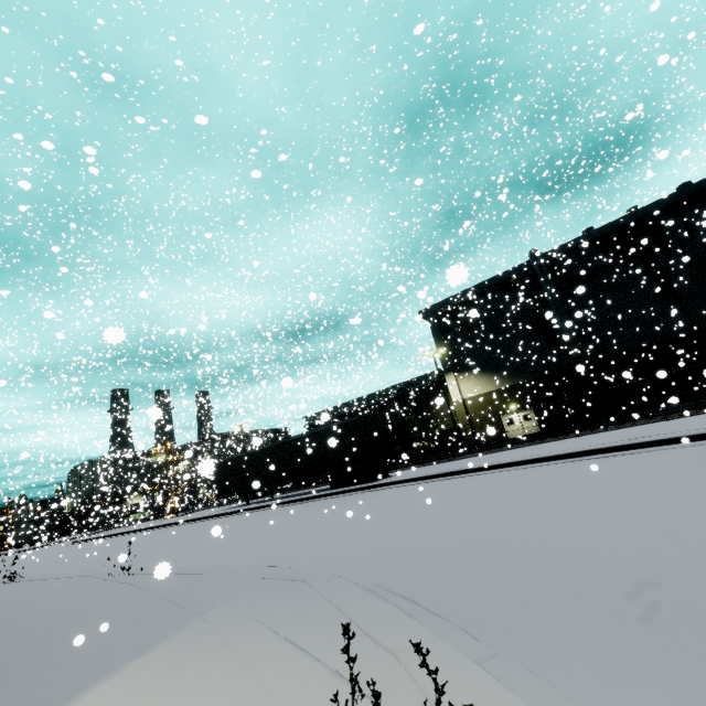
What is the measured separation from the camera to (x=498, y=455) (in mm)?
17688

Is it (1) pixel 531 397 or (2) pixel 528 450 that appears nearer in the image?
(2) pixel 528 450

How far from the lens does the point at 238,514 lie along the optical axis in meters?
22.1

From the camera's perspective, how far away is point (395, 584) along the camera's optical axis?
4.23m

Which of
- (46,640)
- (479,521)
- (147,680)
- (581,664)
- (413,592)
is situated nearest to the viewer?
(581,664)

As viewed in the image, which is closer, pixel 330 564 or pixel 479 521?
pixel 330 564

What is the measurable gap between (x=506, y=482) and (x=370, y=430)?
34.2ft

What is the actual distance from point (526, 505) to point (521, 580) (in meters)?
3.56

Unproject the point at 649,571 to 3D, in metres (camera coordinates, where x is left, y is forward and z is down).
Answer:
(-2.63, 3.13, 1.94)

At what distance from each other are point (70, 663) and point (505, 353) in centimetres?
3640

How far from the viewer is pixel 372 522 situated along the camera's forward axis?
8758 mm

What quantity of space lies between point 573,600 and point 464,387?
35497 mm

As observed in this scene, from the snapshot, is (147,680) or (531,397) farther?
(531,397)

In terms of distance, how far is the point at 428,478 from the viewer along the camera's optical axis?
1554cm

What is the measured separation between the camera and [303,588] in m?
3.96

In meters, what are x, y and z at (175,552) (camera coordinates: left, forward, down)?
(5.94, 11.85, 6.69)

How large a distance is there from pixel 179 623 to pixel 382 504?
8.54 metres

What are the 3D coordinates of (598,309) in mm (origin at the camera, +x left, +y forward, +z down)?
(-21446, 30844, -3807)

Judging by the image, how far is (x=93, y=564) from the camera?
13.9 meters

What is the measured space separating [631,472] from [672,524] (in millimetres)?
4082

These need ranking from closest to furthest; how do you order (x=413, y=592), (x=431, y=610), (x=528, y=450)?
(x=431, y=610), (x=413, y=592), (x=528, y=450)

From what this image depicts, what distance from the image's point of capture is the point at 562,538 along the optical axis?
4453mm

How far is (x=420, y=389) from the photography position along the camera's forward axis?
49.0 meters
